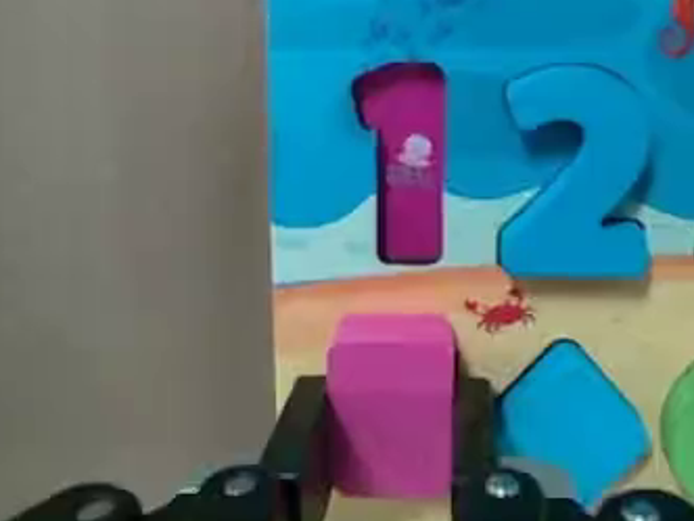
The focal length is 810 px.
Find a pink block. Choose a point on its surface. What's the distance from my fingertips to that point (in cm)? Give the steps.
Where the fingertips would meet: at (395, 421), depth ≈ 15.6 cm
Pink block: at (389, 375), depth ≈ 14.6 cm
Ahead = object depth - fingertip depth = 14.6 - 15.6 = -1.0 cm
Right of the fingertips ≈ -0.1 cm
Down from the fingertips ≈ -1.1 cm
Total distance = √(ahead² + right² + down²) = √((-1.0)² + (-0.1)² + (-1.1)²) = 1.5 cm
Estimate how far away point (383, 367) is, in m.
0.15
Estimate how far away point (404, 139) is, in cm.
15.0
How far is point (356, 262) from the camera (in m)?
0.15
